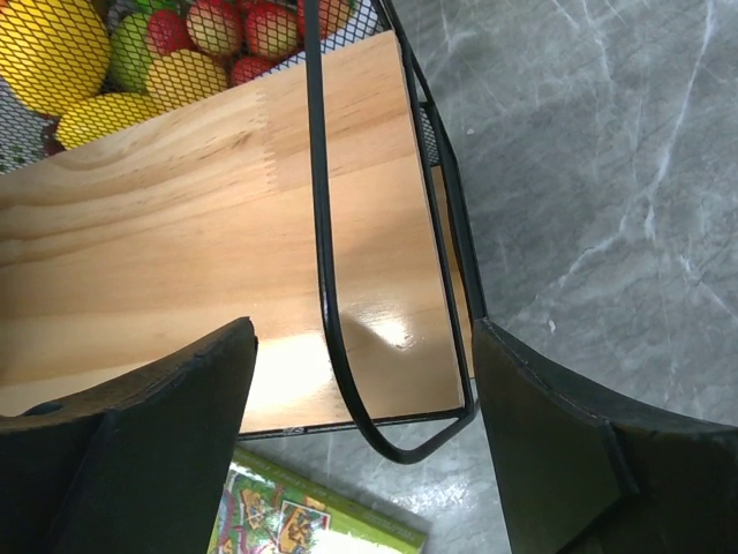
1. How far off is the green book from the hand's fingertips?
0.252 m
